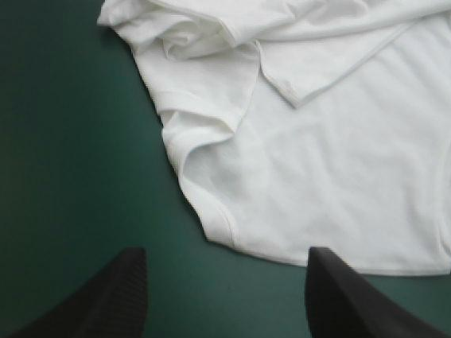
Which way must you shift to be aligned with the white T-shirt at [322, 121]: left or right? right
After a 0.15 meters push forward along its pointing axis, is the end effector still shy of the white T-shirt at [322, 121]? yes
